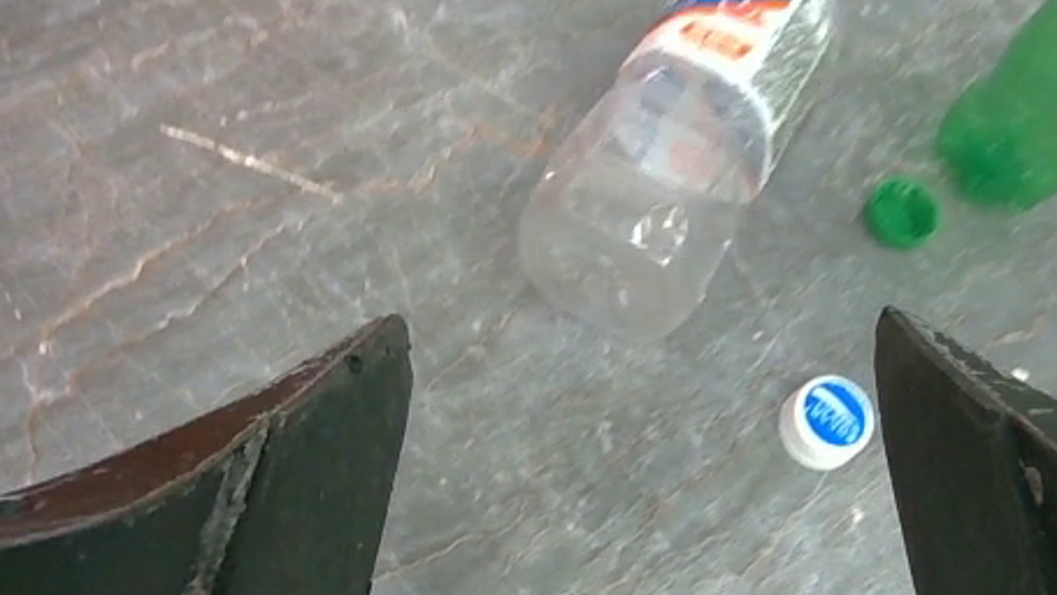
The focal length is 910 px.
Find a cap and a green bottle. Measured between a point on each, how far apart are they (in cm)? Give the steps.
Cap: at (830, 412), depth ≈ 32.3 cm
Green bottle: at (1025, 126), depth ≈ 36.5 cm
Difference across the image ≈ 13.7 cm
Depth difference = 36.5 − 32.3 = 4.2 cm
Straight-line distance = √(difference across the image² + depth difference²) = √(13.7² + 4.2²) = 14.3 cm
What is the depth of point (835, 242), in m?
0.38
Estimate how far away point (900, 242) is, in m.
0.38
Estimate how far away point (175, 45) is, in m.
0.34
